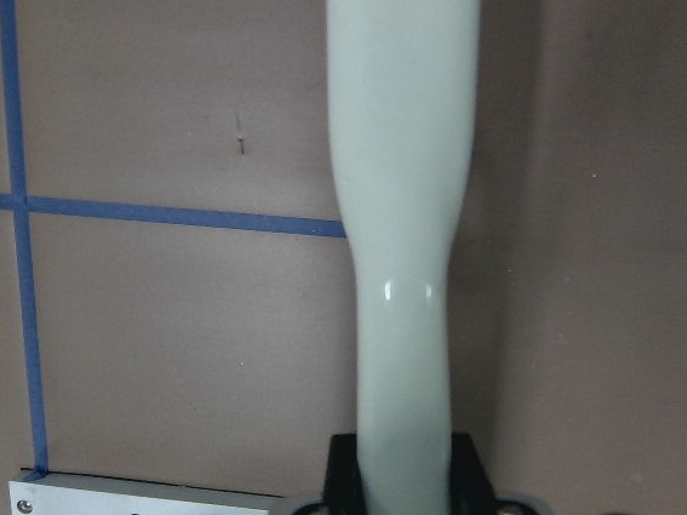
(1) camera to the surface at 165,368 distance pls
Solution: 37.5 cm or so.
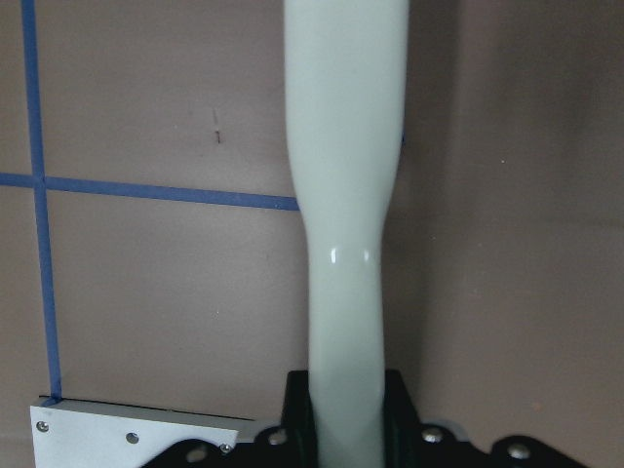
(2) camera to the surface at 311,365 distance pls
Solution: 14.6 cm or so.
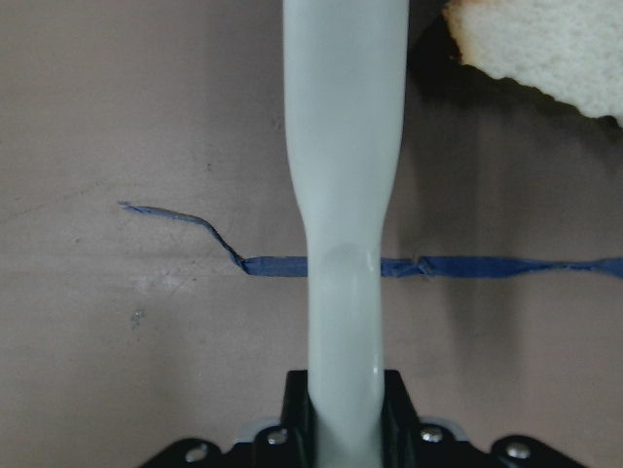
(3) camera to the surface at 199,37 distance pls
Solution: 20.6 cm or so.
